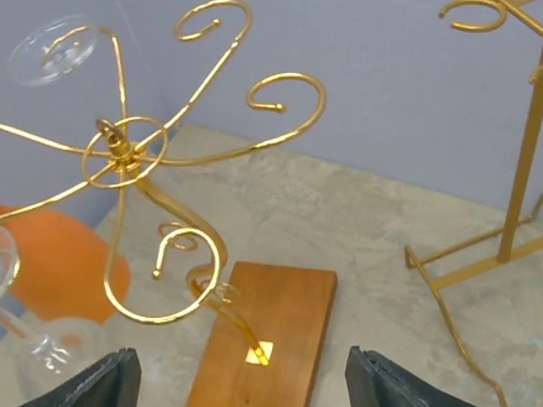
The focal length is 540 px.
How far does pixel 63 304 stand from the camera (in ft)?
1.301

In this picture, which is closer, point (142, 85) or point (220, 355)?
point (220, 355)

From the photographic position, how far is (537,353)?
19.90 inches

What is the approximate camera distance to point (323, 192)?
693 millimetres

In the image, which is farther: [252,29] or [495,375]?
[252,29]

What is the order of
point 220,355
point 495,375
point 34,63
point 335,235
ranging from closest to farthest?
1. point 34,63
2. point 495,375
3. point 220,355
4. point 335,235

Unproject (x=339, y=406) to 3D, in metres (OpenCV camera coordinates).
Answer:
(0.066, 0.199, 0.515)

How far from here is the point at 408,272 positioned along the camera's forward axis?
1.939 feet

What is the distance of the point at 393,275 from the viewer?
594 mm

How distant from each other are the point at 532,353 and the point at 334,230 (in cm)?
24.9

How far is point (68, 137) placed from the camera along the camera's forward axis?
27.99 inches

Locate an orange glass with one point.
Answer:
(45, 252)

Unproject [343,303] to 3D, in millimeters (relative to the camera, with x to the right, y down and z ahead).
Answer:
(78, 110, 585)

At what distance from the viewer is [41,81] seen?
1.186 feet

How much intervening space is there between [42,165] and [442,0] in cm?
50.4

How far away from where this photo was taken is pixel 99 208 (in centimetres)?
76.7

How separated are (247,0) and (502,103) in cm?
28.7

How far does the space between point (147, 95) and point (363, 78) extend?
1.171 ft
